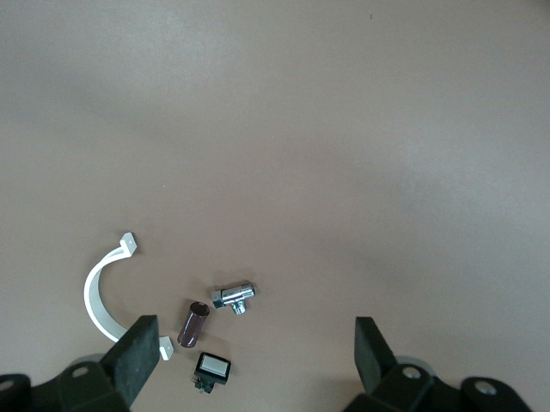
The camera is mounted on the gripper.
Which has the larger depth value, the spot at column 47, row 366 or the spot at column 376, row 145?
spot at column 47, row 366

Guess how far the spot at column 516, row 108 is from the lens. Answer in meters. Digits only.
0.398

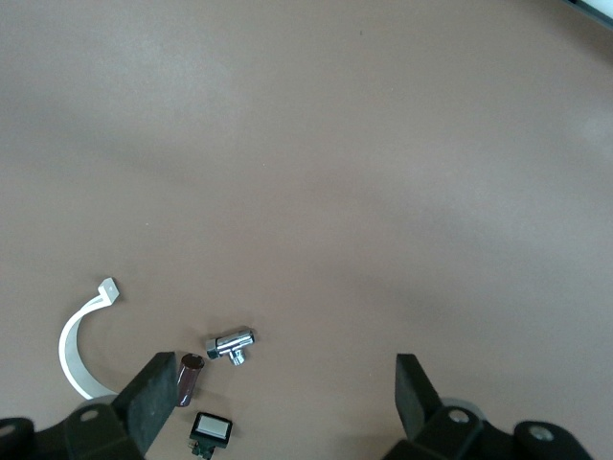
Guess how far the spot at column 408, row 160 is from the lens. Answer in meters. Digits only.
0.423

